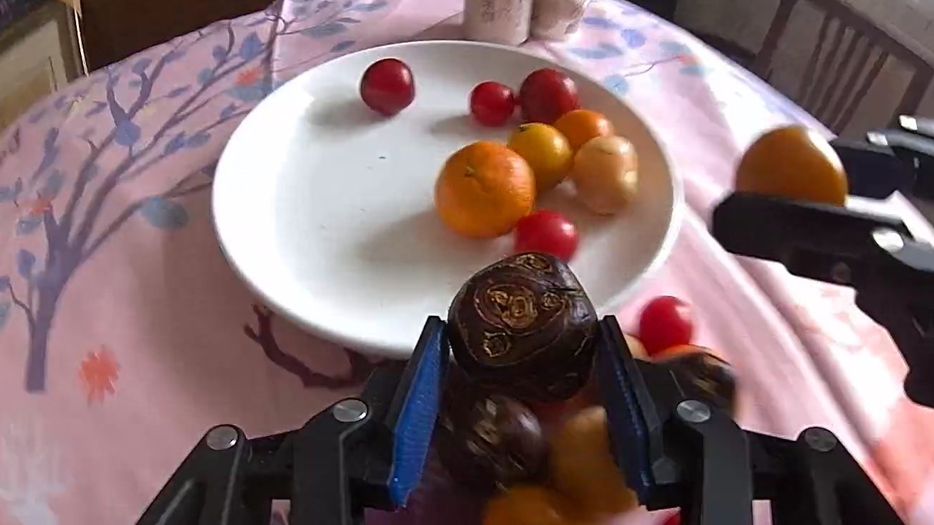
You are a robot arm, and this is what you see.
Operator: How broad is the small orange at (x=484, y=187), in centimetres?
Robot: 4.8cm
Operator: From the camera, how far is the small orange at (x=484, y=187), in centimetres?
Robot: 19.7cm
